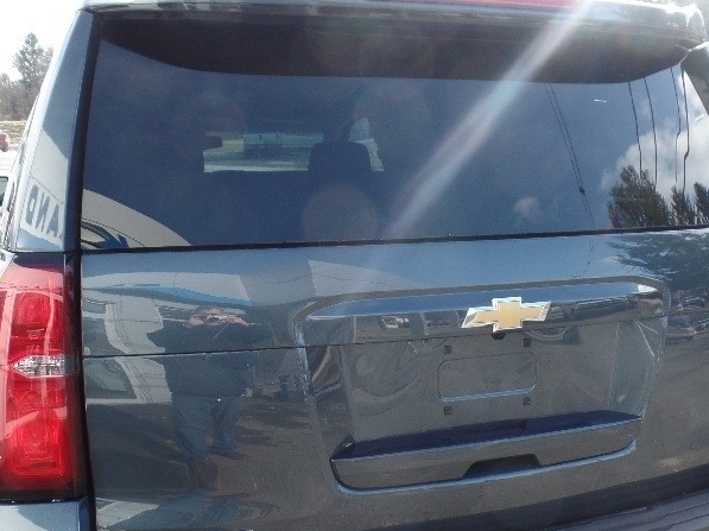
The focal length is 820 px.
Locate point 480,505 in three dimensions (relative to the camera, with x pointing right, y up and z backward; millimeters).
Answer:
(308, -587, -1960)

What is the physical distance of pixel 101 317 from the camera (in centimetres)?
170

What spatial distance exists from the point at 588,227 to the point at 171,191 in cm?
104

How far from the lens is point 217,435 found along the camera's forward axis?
5.77 ft

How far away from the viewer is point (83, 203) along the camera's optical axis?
5.74ft

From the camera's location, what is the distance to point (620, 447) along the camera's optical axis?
2.09 meters

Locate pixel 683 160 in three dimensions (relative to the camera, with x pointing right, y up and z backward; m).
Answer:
(0.93, 0.29, -2.31)

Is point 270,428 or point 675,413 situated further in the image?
point 675,413

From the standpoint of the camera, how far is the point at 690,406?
2.16 metres

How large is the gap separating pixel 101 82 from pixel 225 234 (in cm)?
44

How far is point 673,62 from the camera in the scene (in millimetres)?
2378

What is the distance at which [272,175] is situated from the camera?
6.21 feet

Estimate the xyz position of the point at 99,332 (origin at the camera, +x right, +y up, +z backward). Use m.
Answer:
(-0.53, -0.14, -1.70)

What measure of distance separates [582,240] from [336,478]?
855 mm

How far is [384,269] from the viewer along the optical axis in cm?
184

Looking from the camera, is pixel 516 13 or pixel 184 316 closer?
pixel 184 316

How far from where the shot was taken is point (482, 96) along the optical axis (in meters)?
2.12

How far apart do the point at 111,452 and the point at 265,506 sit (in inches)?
14.1

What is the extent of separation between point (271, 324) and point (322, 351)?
128 mm

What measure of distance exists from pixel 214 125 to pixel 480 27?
2.37 ft

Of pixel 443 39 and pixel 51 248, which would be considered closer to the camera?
pixel 51 248
